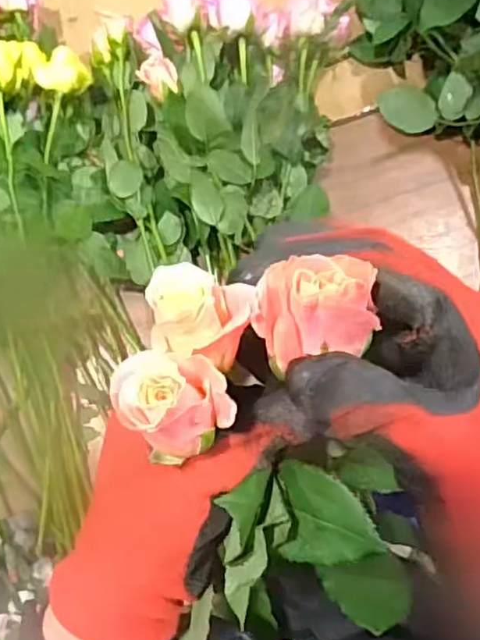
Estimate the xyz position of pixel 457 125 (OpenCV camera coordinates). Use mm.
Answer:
(231, -203, 683)

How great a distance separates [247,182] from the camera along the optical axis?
0.591 metres

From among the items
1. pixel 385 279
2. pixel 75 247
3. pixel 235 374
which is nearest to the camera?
pixel 385 279

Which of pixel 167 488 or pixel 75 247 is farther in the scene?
pixel 75 247

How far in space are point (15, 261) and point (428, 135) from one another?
1.508 ft

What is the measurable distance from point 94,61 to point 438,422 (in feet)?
1.920

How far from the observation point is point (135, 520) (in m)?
0.232

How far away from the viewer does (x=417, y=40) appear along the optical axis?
0.702 m

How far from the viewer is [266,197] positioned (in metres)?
0.623

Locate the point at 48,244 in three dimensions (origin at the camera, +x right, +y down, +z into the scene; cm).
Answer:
(-18.6, -6.9, 59.6)

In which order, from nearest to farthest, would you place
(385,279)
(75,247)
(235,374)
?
(385,279) → (235,374) → (75,247)

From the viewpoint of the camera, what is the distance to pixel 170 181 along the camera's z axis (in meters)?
0.642

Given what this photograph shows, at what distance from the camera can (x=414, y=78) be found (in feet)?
2.378

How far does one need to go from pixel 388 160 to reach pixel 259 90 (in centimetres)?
16.6

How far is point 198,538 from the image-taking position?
22.9cm

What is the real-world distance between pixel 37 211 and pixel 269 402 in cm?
43.4

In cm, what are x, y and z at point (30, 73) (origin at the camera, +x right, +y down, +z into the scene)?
(-20.9, -24.0, 63.3)

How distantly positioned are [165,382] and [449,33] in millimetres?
602

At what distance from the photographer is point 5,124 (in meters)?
0.595

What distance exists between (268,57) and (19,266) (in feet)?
1.132

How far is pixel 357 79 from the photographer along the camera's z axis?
0.713m

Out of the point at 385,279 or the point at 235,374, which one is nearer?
the point at 385,279

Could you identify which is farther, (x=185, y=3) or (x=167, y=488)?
(x=185, y=3)
